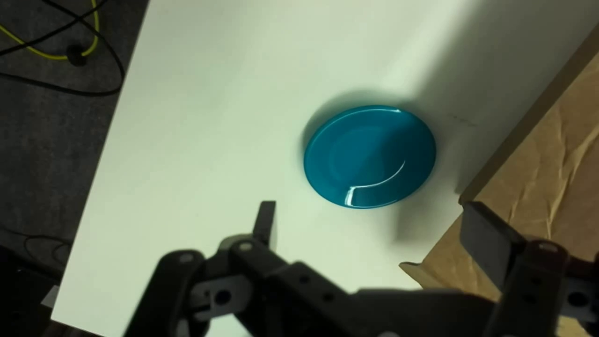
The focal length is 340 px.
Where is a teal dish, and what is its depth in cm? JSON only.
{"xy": [371, 149], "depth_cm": 26.7}
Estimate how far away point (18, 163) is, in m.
1.440
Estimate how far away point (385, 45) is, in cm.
22.6
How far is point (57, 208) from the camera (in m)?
1.583
